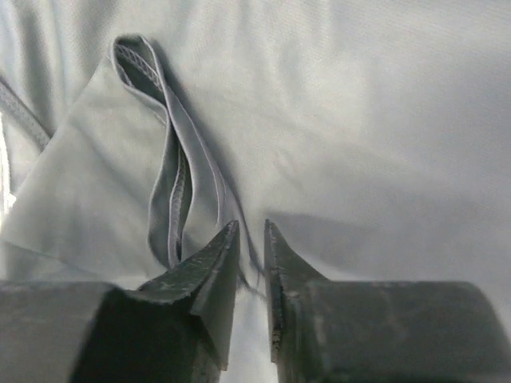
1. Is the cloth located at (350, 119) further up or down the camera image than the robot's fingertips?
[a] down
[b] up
[b]
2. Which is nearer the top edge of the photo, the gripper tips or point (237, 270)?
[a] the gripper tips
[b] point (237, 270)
[a]
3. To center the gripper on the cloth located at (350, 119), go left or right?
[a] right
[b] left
[a]
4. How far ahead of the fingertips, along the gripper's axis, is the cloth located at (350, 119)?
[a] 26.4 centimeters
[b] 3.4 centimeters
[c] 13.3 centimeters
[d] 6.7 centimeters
[b]
